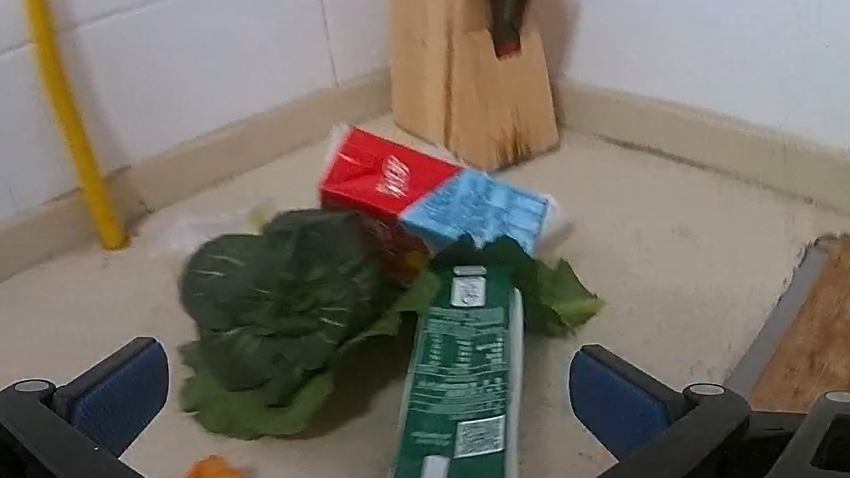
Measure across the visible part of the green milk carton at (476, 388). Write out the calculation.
True size: about 4.2 cm
Edge pixels: (405, 383), (519, 391)
Size in the image = sqrt((519 - 405)^2 + (391 - 383)^2) = 114 px
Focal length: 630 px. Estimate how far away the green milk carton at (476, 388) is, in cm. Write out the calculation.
Distance = focal length * true size / size in the image = 630 * 4.2 / 114 = 23.2 cm
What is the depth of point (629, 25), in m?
0.470
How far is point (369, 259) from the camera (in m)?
0.301
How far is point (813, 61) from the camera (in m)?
0.351
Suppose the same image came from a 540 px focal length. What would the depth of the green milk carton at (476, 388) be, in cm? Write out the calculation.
Distance = focal length * true size / size in the image = 540 * 4.2 / 114 = 19.9 cm
